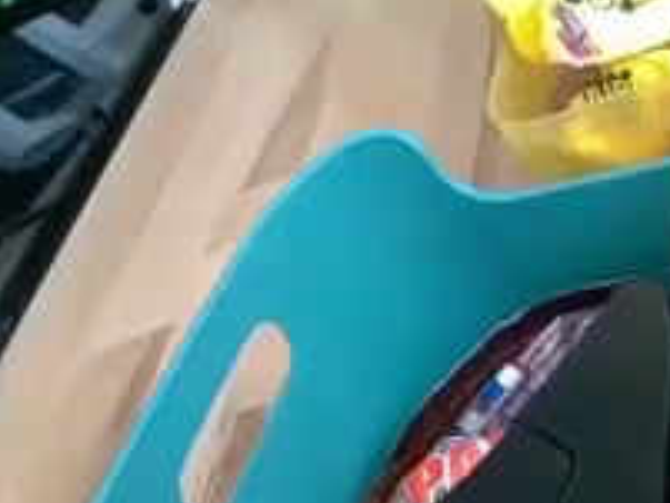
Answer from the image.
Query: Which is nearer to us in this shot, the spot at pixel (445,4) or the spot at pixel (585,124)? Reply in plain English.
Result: That's the spot at pixel (585,124).
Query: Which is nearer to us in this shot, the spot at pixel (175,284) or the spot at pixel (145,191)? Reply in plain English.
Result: That's the spot at pixel (175,284).
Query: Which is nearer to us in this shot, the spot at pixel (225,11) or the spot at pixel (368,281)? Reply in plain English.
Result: That's the spot at pixel (368,281).
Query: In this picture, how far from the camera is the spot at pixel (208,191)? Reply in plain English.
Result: It's roughly 489 mm from the lens.
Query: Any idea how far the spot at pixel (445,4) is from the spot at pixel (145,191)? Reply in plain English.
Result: ~162 mm
